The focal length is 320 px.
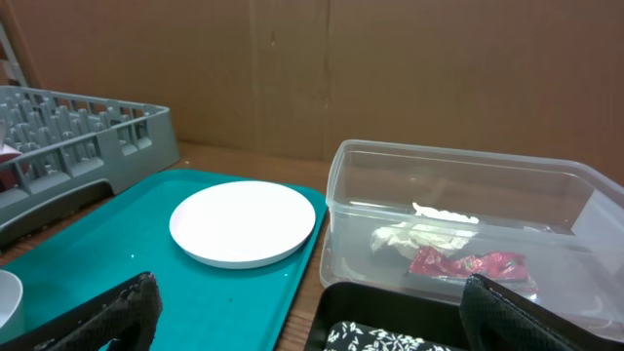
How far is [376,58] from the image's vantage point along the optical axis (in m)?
0.541

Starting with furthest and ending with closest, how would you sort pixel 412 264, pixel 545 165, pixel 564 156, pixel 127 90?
1. pixel 127 90
2. pixel 564 156
3. pixel 545 165
4. pixel 412 264

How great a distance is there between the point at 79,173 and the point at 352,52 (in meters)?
0.462

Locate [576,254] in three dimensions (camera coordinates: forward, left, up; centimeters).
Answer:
(26.7, -22.8, -6.9)

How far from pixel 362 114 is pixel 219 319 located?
1.394 ft

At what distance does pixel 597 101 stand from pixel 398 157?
1.083ft

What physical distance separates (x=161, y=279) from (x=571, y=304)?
40.4 cm

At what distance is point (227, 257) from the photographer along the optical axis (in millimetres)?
362

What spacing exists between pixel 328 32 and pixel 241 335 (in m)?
0.478

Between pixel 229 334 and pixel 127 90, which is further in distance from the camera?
pixel 127 90

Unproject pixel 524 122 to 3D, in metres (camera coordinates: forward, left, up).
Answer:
(0.519, -0.356, 0.086)

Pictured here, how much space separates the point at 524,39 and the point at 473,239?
1.217ft

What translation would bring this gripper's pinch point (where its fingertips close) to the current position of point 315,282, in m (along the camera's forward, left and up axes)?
(0.252, -0.007, -0.084)

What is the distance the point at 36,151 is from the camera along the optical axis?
39.0cm

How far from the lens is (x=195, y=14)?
0.594 m

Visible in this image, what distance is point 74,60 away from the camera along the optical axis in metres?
0.727

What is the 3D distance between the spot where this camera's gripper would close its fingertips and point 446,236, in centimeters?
22.7

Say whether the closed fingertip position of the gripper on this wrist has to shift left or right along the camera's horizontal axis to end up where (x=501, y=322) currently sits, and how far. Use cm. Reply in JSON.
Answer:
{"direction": "right", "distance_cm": 4.7}

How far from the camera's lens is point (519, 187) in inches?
16.84

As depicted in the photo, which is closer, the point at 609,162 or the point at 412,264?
the point at 412,264

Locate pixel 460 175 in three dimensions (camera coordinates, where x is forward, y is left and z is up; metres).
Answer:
(0.441, -0.212, -0.003)

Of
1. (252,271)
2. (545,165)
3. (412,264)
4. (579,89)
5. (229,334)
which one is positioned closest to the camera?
(229,334)

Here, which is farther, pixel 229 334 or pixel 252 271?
pixel 252 271

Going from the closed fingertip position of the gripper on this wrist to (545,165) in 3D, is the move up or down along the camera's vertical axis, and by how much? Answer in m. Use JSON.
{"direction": "up", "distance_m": 0.046}

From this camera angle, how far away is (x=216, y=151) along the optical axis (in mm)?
677

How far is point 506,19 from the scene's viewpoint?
1.532 feet

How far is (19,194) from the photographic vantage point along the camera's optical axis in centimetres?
37.8
